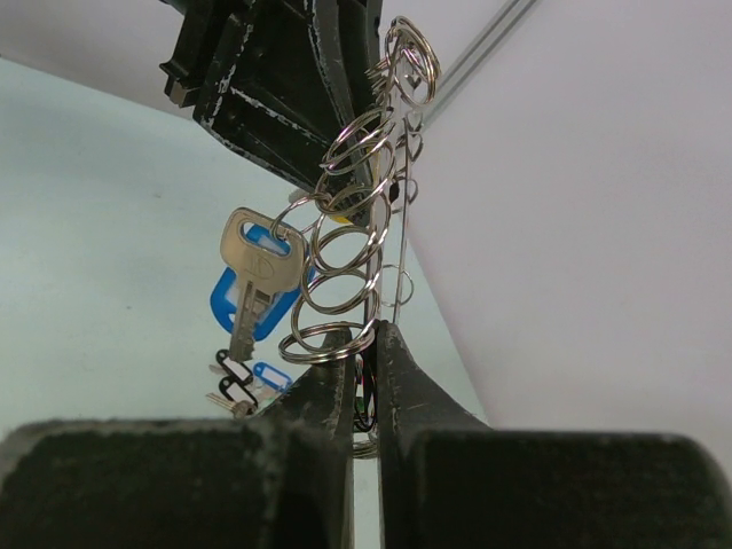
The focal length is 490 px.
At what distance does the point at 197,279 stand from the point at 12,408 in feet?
0.74

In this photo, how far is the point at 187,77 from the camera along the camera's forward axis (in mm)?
200

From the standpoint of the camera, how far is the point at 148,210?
58.8cm

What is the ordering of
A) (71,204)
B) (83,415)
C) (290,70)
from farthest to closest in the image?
(71,204) → (83,415) → (290,70)

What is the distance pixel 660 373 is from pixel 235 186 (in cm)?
60.9

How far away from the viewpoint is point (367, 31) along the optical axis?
0.21m

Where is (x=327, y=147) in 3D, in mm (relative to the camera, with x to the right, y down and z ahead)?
(-17, -54, 211)

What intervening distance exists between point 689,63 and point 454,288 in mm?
448

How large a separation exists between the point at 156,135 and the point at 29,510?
2.360ft

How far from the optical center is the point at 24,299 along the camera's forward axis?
44.1 centimetres

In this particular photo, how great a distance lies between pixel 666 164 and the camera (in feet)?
2.01

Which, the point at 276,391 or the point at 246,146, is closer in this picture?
the point at 246,146

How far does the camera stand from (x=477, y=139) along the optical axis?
0.84 m

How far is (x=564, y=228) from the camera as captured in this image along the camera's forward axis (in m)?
0.70

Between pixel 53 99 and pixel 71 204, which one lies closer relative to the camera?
pixel 71 204

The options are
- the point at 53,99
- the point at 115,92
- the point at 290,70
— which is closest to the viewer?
the point at 290,70

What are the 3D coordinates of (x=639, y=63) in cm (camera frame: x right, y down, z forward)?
(36.6, -28.2, 65.1)

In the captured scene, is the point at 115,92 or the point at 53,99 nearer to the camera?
the point at 53,99

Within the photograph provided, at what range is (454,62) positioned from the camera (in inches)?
34.21

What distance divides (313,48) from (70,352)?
1.261 ft

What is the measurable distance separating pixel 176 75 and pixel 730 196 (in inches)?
24.01

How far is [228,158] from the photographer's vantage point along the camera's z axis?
737 mm

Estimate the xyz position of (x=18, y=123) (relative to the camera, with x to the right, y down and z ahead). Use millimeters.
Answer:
(-387, -169, 548)
